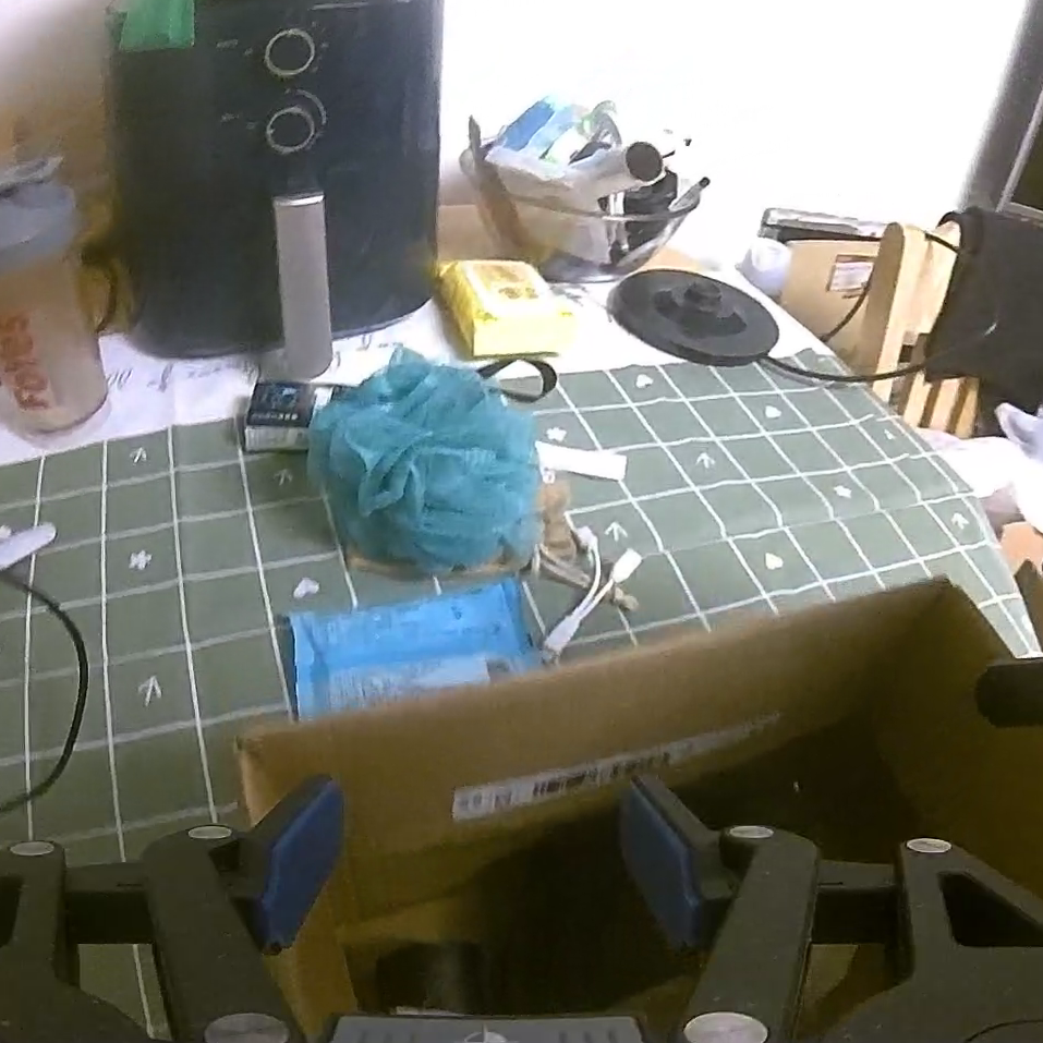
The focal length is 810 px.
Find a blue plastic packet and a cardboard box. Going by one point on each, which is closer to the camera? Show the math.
Blue plastic packet: pixel (421, 645), depth ≈ 41.9 cm
Cardboard box: pixel (838, 725), depth ≈ 32.5 cm
Depths: 32.5 < 41.9
Closer to the camera: cardboard box
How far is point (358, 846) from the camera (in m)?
0.259
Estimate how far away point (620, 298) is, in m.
0.677
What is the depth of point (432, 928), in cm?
33.1
